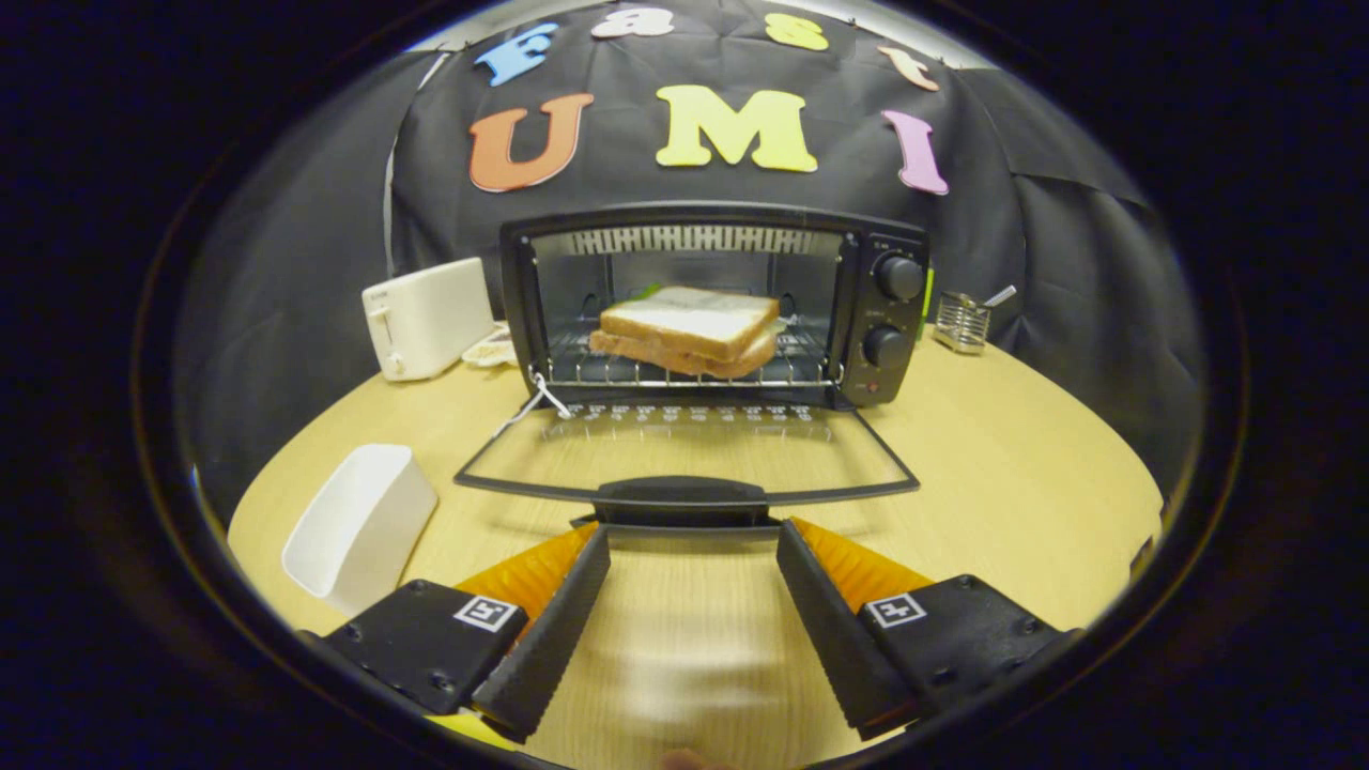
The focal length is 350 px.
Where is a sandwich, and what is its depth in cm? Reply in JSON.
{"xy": [691, 329], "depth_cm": 25.3}
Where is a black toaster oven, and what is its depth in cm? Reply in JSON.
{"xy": [843, 265], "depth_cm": 22.6}
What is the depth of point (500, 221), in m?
0.567
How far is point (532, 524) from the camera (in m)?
0.174
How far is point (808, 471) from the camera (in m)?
0.229
